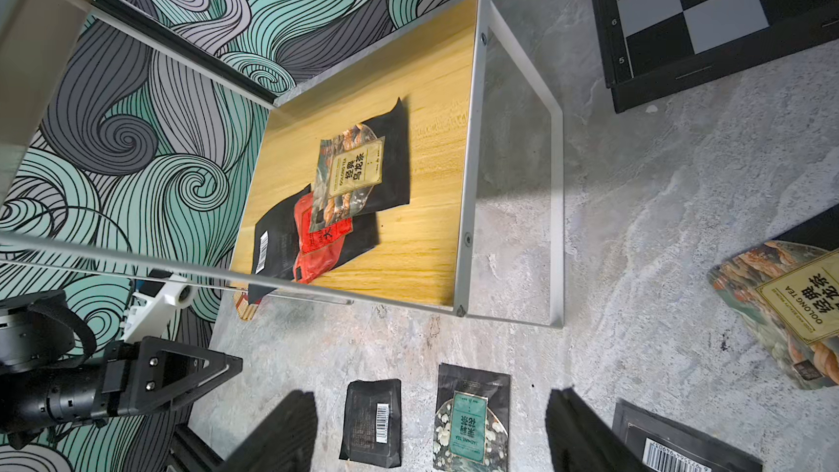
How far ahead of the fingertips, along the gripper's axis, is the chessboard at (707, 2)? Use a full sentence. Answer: The approach depth from the fingertips to the chessboard at (707, 2) is about 0.224m.
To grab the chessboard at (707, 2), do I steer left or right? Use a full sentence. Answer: To line up with the chessboard at (707, 2), the gripper must shift right.
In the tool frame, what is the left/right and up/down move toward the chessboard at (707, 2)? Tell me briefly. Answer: Move 0.207m right and 0.114m up.
